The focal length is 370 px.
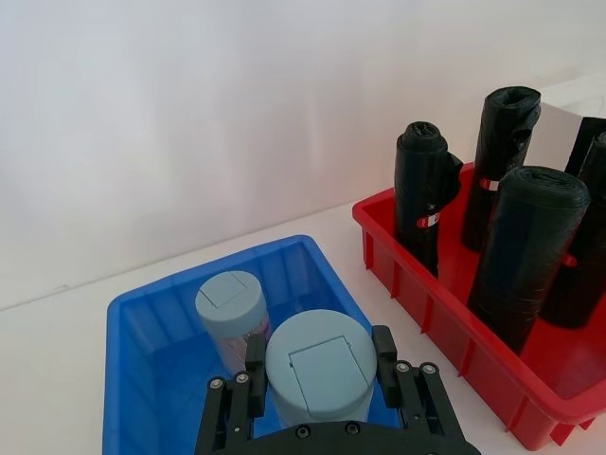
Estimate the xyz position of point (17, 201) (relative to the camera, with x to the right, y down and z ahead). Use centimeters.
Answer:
(-26.3, -2.0, 33.8)

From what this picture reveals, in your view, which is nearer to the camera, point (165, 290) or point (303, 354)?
point (303, 354)

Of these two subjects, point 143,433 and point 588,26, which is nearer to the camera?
point 143,433

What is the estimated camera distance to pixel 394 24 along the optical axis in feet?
1.278

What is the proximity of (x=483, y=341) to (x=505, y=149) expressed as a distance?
16.3 centimetres

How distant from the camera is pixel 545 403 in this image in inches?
7.88

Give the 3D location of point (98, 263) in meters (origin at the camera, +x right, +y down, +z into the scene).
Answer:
(-0.224, 0.044, 0.401)

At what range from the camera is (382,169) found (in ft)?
1.596

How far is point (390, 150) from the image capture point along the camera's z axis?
0.475m

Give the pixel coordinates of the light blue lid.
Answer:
(321, 364)

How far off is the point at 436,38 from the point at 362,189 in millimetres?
193

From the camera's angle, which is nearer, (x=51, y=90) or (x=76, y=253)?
(x=51, y=90)

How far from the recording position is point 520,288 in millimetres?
228

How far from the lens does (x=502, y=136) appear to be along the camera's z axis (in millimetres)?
303

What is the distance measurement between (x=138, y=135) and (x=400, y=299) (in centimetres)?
29.1

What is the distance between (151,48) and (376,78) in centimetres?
23.3

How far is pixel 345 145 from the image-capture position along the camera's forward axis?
17.51 inches

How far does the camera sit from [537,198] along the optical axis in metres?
0.197
